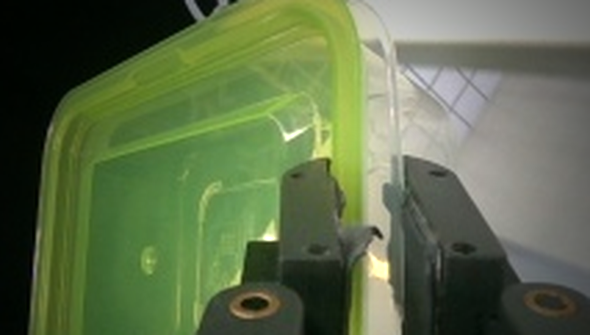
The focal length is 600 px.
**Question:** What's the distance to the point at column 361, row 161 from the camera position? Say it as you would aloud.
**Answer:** four inches

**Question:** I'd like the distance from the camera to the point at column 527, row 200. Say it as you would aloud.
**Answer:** fourteen inches

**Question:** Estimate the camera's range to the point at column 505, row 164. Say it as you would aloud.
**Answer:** fifteen inches

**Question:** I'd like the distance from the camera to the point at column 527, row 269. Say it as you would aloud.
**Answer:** fourteen inches

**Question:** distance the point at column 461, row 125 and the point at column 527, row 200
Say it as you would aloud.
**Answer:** four inches

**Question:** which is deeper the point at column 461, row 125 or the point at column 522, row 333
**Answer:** the point at column 461, row 125

